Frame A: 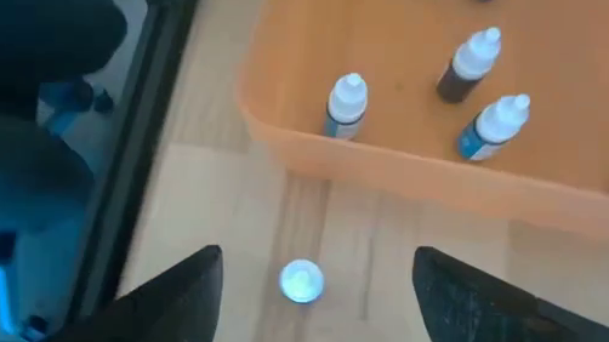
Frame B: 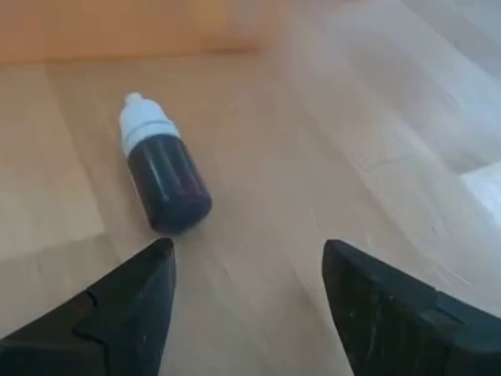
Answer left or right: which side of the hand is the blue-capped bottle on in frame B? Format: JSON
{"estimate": "left"}
